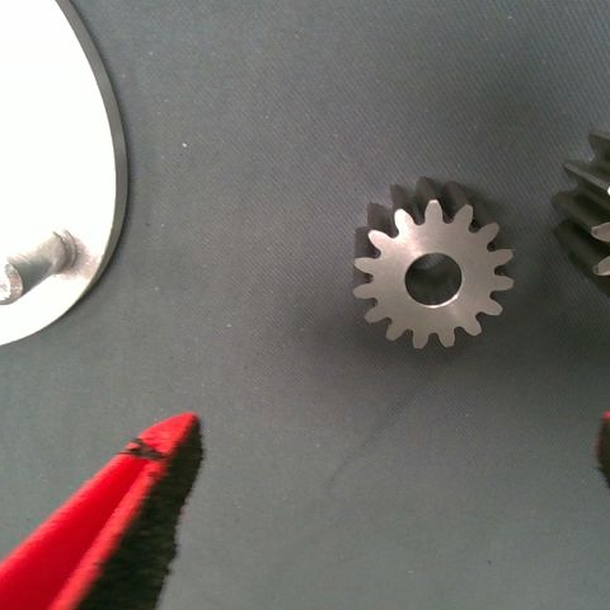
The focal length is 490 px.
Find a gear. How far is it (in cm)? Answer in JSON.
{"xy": [407, 242], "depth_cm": 12.4}
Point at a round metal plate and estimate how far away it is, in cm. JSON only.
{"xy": [37, 165], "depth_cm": 13.1}
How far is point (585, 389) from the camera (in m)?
0.173
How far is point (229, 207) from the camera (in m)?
0.144
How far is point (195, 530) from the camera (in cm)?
20.8
